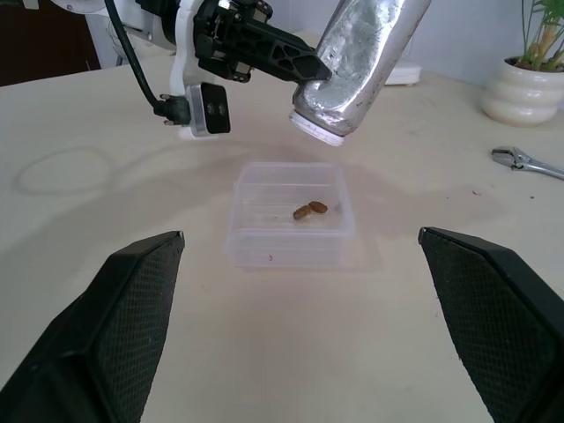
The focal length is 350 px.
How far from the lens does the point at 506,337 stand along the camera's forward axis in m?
0.07

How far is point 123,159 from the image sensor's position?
42.9 centimetres

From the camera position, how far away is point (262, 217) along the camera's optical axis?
0.33 metres

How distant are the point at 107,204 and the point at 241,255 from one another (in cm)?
16.8

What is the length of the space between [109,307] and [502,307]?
74 mm

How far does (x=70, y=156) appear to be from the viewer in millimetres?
435

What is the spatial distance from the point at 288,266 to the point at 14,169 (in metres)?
0.36

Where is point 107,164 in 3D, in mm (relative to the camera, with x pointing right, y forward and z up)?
(-210, 422, 55)

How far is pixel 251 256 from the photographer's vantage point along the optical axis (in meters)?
0.29

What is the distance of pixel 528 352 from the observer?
6.1 cm

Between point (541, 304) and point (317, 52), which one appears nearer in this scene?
point (541, 304)

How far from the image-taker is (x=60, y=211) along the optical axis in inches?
13.72

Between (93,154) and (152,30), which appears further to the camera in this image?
(93,154)

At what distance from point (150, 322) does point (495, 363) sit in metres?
0.07

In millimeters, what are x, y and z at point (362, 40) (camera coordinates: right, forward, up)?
(58, 242, 118)

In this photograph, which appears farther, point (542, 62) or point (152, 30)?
point (542, 62)

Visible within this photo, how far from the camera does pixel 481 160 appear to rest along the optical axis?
0.42 m
